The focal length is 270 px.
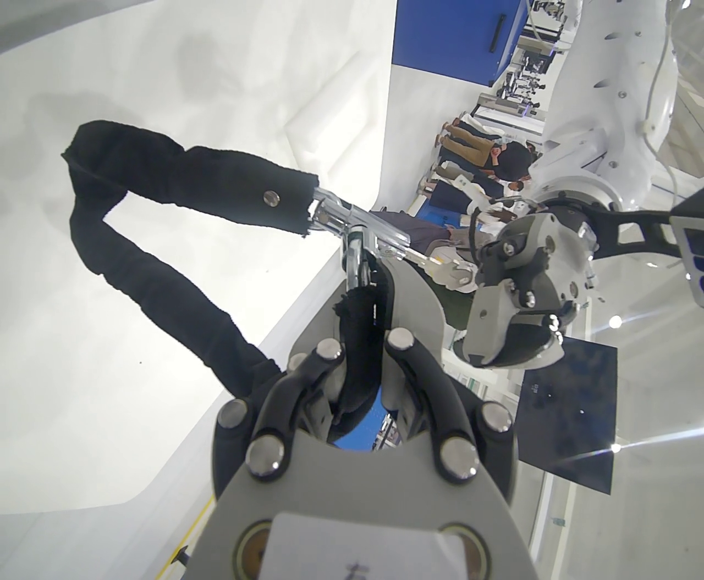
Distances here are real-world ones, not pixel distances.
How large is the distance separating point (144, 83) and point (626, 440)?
4.69 meters

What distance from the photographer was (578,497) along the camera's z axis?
3.00m

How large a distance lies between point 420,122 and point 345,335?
3.53 meters

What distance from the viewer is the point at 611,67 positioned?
203 millimetres

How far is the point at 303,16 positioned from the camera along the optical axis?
341 millimetres

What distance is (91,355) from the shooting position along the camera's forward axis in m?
0.28

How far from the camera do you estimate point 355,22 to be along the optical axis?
42.9 cm

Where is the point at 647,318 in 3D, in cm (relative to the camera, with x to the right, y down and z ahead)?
(385.3, 57.8, 347.4)

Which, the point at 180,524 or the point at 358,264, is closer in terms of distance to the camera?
the point at 358,264

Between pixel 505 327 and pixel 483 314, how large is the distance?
1.3 centimetres

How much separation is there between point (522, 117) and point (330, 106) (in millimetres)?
5597

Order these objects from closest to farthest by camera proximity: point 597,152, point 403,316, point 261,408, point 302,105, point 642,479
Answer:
point 261,408
point 403,316
point 597,152
point 302,105
point 642,479

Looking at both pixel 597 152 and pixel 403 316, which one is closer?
pixel 403 316

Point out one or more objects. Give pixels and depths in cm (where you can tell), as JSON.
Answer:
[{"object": "black fabric sleeve", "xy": [164, 163]}, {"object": "lock", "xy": [353, 227], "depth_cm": 12.0}]

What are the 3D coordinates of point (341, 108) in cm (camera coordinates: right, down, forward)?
(-3.8, -28.3, 43.4)

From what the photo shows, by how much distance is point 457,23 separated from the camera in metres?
1.17

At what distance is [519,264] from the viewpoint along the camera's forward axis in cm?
16.2

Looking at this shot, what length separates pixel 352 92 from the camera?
0.44 m
